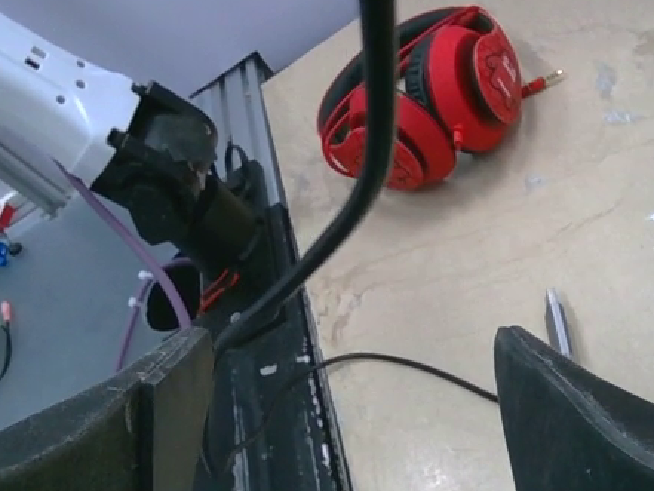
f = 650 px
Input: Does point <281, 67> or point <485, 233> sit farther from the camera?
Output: point <281, 67>
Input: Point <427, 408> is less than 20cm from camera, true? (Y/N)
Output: N
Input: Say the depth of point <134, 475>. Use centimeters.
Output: 9.8
